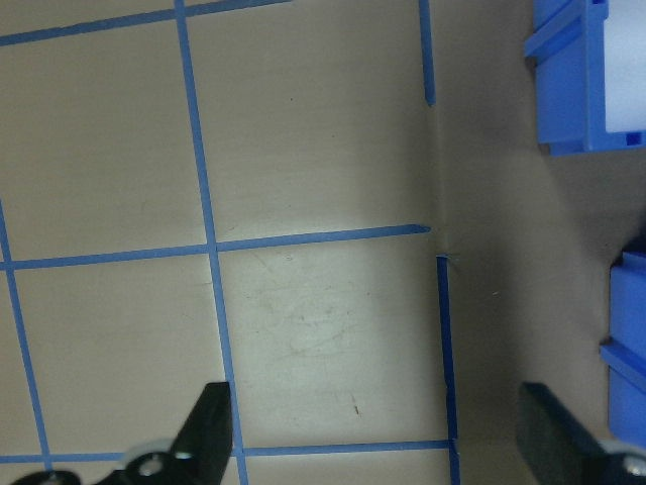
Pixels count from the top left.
the spot at pixel x=151, y=439 z-depth (centimetres) = 54.5
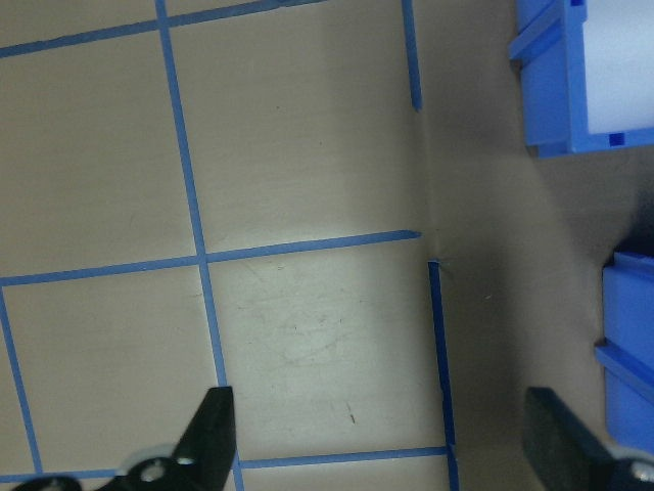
the spot at pixel x=442, y=325 z-depth (centimetres) = 48.9
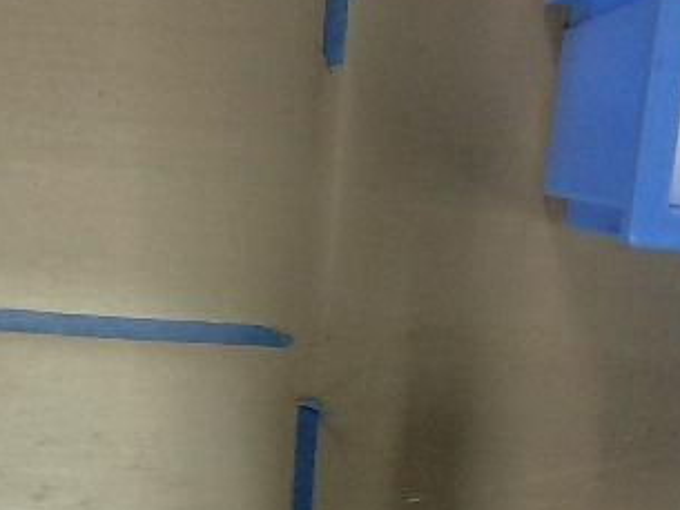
the spot at pixel x=23, y=96 z-depth (centimetres) = 44.4
